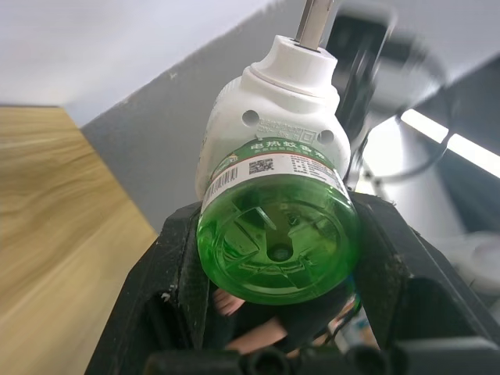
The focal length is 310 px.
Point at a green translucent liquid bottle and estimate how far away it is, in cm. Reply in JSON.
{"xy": [278, 226], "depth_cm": 7.7}
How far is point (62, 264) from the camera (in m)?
0.317
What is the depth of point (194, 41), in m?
0.582
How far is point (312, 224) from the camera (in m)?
0.077
